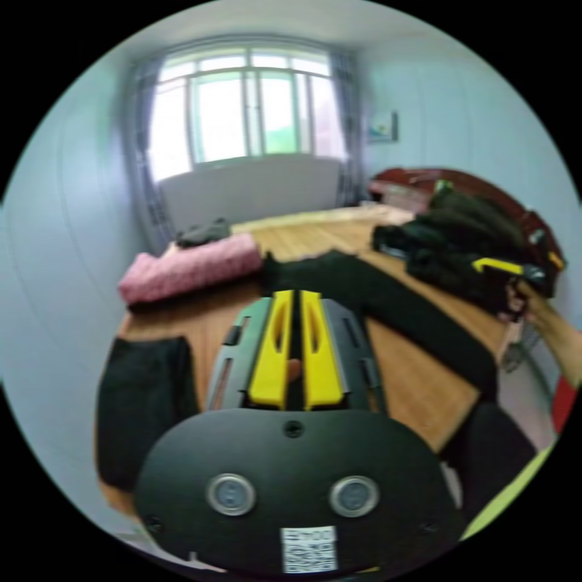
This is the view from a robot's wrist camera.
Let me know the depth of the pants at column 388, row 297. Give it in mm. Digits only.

497

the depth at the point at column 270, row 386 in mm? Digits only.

65

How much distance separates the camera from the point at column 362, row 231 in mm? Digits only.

1079

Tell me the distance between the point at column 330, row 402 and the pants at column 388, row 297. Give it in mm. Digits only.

526

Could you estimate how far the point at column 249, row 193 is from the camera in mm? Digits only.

1826

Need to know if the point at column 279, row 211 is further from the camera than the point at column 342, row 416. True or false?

True

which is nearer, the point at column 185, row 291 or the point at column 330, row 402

point at column 330, row 402

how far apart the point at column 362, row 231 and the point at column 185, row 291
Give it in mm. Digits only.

1104

